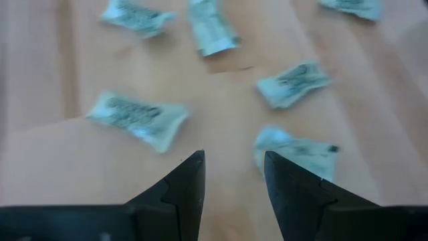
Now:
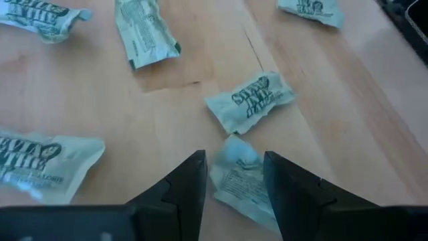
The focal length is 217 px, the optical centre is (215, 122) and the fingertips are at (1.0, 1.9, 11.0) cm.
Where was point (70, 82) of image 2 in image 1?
[159, 65]
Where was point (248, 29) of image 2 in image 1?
[291, 24]
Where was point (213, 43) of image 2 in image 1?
[263, 36]
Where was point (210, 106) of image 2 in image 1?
[259, 87]
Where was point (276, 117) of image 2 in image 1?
[311, 97]
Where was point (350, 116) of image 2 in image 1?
[377, 98]
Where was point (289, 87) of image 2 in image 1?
[324, 73]
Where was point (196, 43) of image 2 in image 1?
[248, 36]
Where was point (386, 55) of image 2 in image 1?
[423, 45]
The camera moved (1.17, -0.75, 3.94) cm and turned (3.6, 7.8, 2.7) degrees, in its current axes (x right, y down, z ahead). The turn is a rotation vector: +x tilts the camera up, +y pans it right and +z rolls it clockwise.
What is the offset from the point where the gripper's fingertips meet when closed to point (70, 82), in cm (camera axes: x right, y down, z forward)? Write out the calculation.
Same point in image 1: (159, 65)
Lens distortion: small
Without the rotation = (159, 65) rotated by (-3.6, -7.8, -2.7) degrees = (125, 81)
Disparity in x = 125 − 70 = 55 px
Pixels from centre = 125 − 215 = -90 px
Depth = (focal length × move right − pixels from centre × move ahead) / disparity = (217 × 1.17 − (-90) × 3.94) / 55 = (253.89 − (-354.6)) / 55 = 608.49 / 55 = 11.1 cm
Right of the camera = (x − centre x) × depth / focal length = (70 − 215) × 11.1 / 217 = -7.4 cm
Down from the camera = (y − centre y) × depth / focal length = (82 − 122) × 11.1 / 217 = -2.0 cm
Offset = (right, down, depth) − fingertips = (-7.4, -2.0, 11.1) − (1.0, 1.9, 11.0) = (-8.4, -3.9, 0.1) cm
Between the fingers? no
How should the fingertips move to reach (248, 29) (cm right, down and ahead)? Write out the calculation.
Same point in image 1: (291, 24)
Lens distortion: small, but the parallax is too slight for a reliable depth
Estimated depth ≈ 15.1 cm
Right of the camera = (x − centre x) × depth / focal length = (248 − 215) × 15.1 / 217 = 2.3 cm
Down from the camera = (y − centre y) × depth / focal length = (29 − 122) × 15.1 / 217 = -6.5 cm
Offset = (right, down, depth) − fingertips = (2.3, -6.5, 15.1) − (1.0, 1.9, 11.0) = (1.3, -8.4, 4.1) cm
Between the fingers? no
